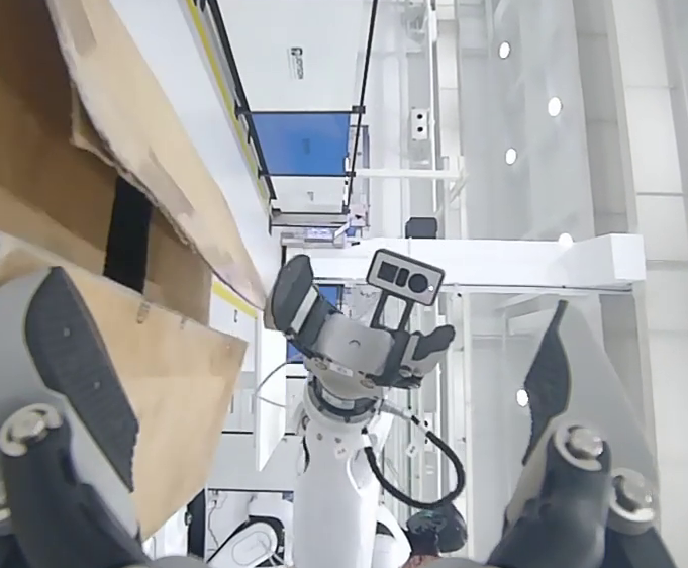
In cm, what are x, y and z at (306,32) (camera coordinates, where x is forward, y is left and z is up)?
(310.1, 24.1, 163.7)

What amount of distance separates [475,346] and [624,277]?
7.908 ft

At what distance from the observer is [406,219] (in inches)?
267.71

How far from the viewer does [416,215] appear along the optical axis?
22.351 feet

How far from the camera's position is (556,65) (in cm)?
573.5

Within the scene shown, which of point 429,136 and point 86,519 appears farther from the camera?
point 429,136

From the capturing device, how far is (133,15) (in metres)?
1.973

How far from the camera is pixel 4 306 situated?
85 mm

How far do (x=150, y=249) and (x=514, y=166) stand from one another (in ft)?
22.496

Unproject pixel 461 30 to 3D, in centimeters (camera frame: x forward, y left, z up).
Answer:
(658.5, -159.2, 344.9)

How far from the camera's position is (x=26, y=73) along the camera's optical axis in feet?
0.455

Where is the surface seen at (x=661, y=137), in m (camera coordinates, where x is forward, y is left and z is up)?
(4.772, -3.091, 1.426)

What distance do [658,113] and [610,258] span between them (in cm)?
150.2

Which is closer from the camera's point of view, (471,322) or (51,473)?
(51,473)

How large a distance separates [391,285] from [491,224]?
6560 millimetres

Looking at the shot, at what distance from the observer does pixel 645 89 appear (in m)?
4.815

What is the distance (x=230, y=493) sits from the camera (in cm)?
282.5

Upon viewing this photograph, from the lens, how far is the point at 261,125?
4160 millimetres

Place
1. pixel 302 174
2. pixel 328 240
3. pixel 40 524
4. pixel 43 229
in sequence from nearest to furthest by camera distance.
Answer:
pixel 40 524, pixel 43 229, pixel 302 174, pixel 328 240

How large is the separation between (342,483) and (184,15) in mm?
2942

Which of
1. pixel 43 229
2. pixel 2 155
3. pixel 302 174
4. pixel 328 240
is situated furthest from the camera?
pixel 328 240

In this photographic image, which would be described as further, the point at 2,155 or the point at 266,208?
the point at 266,208

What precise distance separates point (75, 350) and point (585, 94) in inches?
252.20
